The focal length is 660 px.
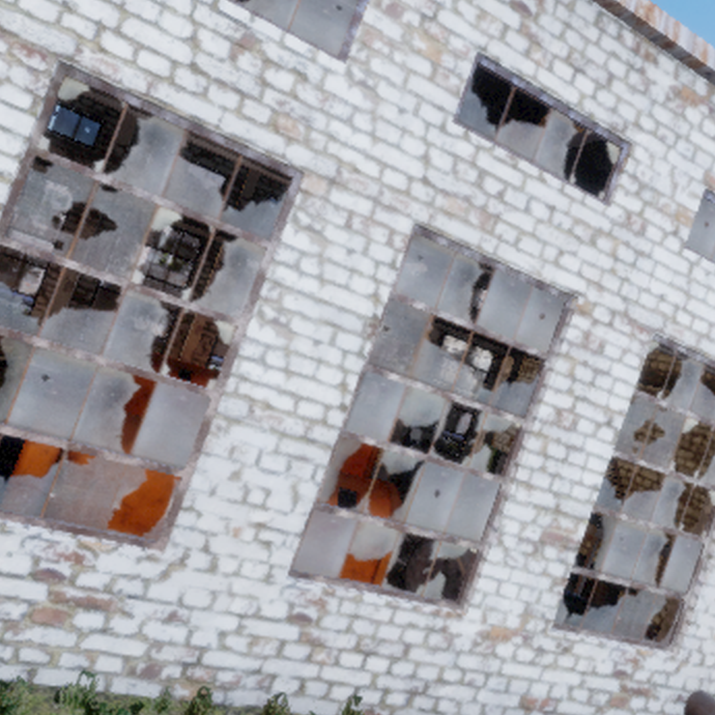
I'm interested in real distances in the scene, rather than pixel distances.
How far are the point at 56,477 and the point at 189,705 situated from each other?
14.3ft

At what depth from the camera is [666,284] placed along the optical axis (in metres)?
10.3

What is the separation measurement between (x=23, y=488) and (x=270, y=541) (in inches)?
165

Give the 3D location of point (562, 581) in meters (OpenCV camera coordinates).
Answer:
(3.35, 3.60, 10.40)

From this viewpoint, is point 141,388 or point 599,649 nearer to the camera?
point 599,649

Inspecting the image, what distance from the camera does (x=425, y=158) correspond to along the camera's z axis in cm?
895

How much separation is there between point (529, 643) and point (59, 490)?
7777 millimetres

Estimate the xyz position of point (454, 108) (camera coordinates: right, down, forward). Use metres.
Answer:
(1.38, -3.42, 8.97)

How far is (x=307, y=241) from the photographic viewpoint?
28.4 feet

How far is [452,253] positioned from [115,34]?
5208mm

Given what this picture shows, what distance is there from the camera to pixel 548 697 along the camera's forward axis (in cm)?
1060

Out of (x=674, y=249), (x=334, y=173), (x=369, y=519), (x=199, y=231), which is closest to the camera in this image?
(x=334, y=173)

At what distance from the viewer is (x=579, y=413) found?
33.2 ft

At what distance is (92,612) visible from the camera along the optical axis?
8503 mm

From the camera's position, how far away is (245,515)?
8.87 metres

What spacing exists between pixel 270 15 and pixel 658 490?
1679 centimetres

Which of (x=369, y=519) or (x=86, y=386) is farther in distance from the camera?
(x=86, y=386)

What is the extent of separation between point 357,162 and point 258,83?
151 centimetres

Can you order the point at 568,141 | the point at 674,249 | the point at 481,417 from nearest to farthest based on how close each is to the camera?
1. the point at 674,249
2. the point at 568,141
3. the point at 481,417

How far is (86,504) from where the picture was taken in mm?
11101

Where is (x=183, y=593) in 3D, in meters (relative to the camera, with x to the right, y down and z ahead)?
(-2.14, 2.99, 8.78)

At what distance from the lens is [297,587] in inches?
362

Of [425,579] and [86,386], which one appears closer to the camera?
[425,579]
